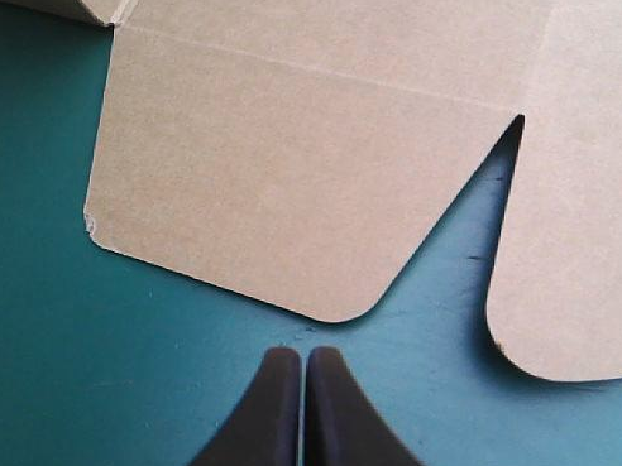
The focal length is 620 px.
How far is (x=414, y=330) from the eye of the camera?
22.0cm

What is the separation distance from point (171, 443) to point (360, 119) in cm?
13.9

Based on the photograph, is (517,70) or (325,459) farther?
(517,70)

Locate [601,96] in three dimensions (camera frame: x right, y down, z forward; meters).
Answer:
(0.110, -0.052, 0.241)

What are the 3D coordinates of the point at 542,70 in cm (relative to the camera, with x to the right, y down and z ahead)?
(9.0, -6.4, 24.7)

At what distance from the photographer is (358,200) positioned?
236 mm

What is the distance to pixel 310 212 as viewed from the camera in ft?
0.776

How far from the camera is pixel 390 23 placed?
26.2 cm

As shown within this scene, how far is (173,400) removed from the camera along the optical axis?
217 mm

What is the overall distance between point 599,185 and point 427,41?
0.088 metres

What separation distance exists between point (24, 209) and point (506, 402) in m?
0.194

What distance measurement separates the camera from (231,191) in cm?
24.2

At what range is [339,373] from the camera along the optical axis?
0.106m

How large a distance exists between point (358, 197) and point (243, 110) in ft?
0.202

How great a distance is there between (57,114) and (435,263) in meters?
0.168

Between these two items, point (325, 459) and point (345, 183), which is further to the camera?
point (345, 183)

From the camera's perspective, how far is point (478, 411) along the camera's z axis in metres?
0.209

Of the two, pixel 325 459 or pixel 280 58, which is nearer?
pixel 325 459

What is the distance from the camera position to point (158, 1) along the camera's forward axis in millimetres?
278

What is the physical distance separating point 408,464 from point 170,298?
0.533 ft

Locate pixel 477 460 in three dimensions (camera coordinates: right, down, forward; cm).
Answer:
(5.3, 7.3, 20.4)
